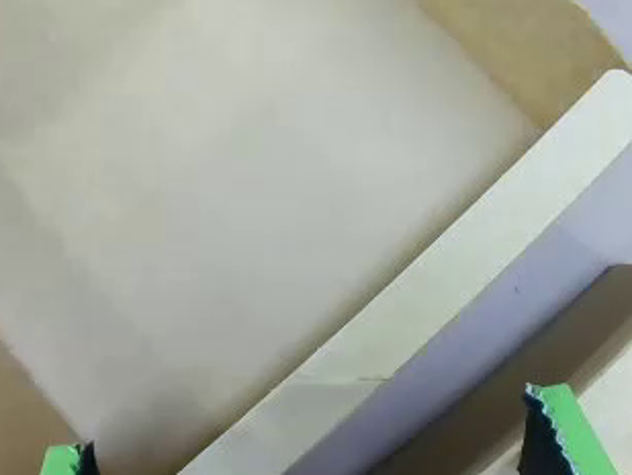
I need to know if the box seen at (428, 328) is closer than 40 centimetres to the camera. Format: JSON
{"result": true}
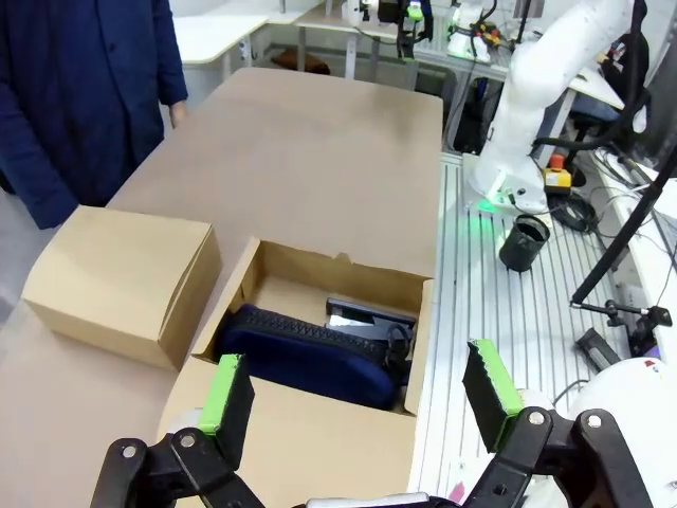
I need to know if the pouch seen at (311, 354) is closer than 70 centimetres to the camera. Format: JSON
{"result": true}
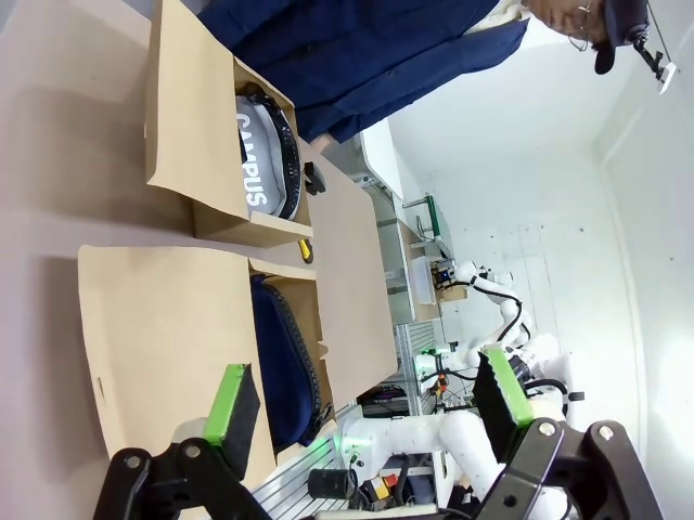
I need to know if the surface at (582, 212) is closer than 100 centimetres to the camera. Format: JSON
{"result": false}
